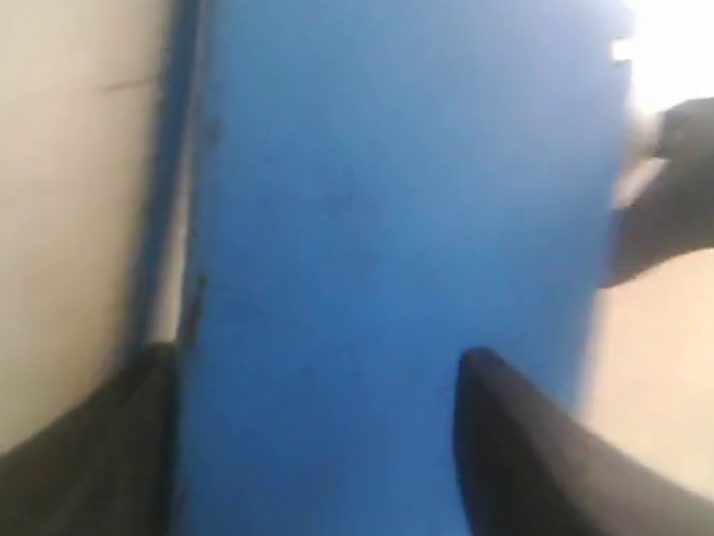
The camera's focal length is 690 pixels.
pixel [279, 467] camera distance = 120 millimetres.
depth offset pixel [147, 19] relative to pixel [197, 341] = 26 millimetres.
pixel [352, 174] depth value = 124 millimetres.
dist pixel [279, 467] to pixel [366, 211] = 47 millimetres.
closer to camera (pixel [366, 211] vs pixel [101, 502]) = Pixel [101, 502].
